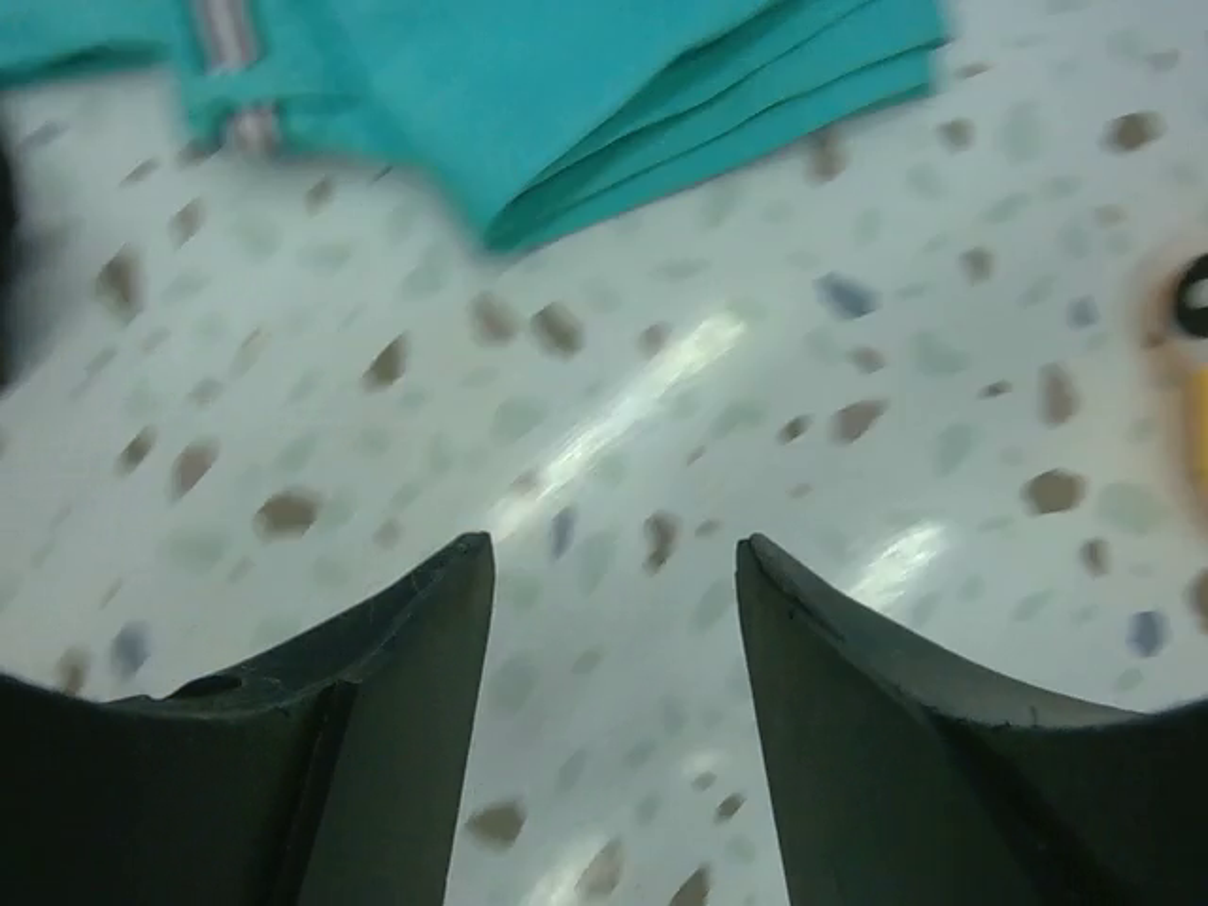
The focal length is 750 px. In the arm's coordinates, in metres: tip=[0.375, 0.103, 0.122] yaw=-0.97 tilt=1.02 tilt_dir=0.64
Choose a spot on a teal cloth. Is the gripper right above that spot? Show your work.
Teal cloth: pixel (569, 97)
Spot straight below the gripper: (634, 559)
Gap right in the image: about -0.019 m
Gap up in the image: about 0.143 m
Image right, in the arm's axes = (cos(yaw), sin(yaw)) = (cos(-0.97), sin(-0.97)) = (0.565, -0.825)
Image up, in the arm's axes = (-sin(yaw), cos(yaw)) = (0.825, 0.565)
Move = gap right * image right + gap up * image up = -0.019 * (0.565, -0.825) + 0.143 * (0.825, 0.565) = (0.107, 0.096) m
Goal = tip + move = (0.375, 0.103) + (0.107, 0.096) = (0.482, 0.199) m
Length of the move = sqrt(0.107^2 + 0.096^2) = 0.144 m
Lined up (within 0.02 m)? 0.144 >= 0.02, so no
